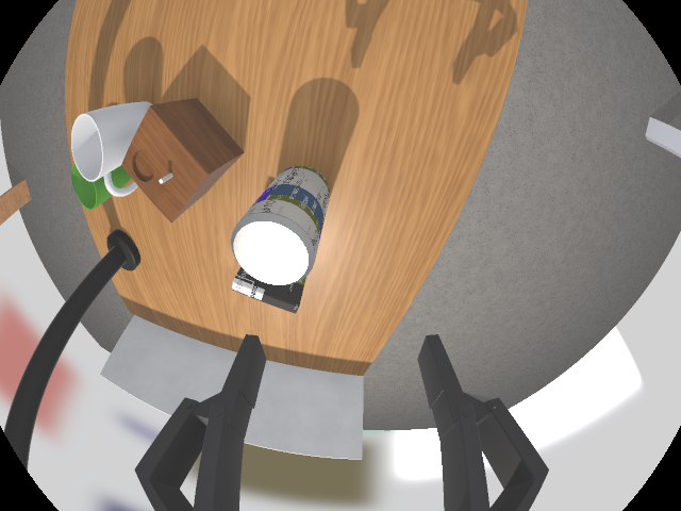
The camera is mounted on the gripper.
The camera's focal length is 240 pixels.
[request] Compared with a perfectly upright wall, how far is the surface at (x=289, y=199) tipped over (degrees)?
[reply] 0
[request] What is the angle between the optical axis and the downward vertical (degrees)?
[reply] 37
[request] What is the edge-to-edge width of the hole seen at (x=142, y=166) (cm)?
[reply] 3
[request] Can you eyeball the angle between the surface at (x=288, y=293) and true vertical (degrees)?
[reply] 0
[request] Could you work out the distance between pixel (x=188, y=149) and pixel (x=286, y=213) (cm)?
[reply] 11
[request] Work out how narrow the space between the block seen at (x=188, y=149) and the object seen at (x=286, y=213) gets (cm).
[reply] 5
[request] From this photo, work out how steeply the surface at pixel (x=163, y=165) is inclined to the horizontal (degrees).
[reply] 0
